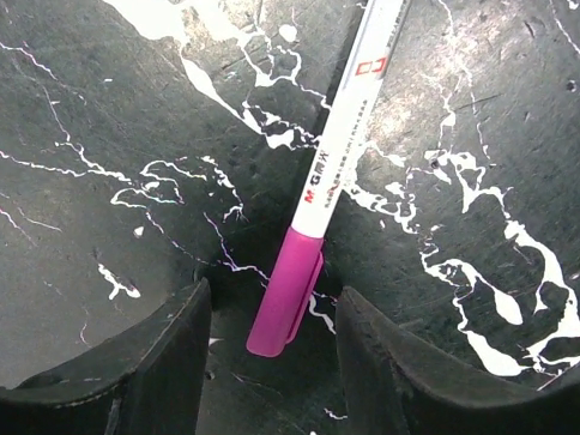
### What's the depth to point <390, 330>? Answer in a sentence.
The depth of point <390, 330> is 10.3 centimetres.

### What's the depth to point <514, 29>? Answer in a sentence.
The depth of point <514, 29> is 13.0 centimetres.

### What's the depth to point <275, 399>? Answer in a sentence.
The depth of point <275, 399> is 16.2 centimetres.

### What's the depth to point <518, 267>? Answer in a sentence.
The depth of point <518, 267> is 15.0 centimetres.

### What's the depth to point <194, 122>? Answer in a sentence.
The depth of point <194, 122> is 13.4 centimetres.

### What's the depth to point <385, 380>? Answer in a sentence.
The depth of point <385, 380> is 8.0 centimetres.

